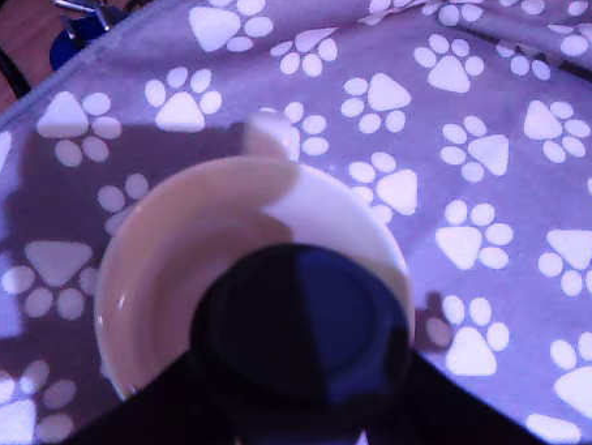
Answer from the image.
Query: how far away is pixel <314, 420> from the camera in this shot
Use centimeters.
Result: 8.8 cm or so.
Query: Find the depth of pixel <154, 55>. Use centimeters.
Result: 23.5 cm or so.
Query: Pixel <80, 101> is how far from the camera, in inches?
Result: That's 9.1 in.
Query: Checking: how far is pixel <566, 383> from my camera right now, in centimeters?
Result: Maybe 23.7 cm.
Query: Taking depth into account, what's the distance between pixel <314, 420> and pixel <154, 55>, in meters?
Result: Roughly 0.186 m in a straight line.
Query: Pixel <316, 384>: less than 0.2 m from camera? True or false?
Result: true
